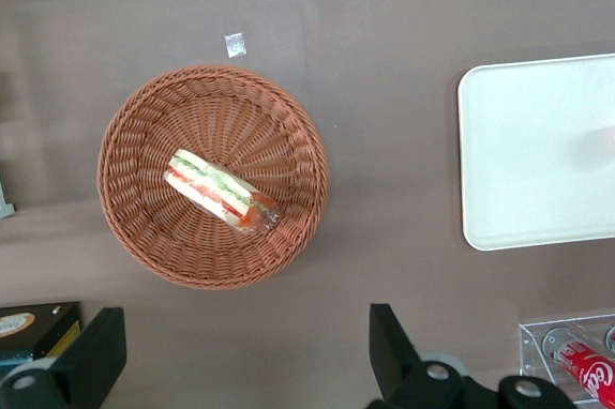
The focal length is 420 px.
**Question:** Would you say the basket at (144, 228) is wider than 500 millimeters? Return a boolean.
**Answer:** false

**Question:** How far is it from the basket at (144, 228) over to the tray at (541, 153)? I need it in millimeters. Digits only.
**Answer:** 570

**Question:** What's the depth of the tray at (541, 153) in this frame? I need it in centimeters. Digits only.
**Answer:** 58.9

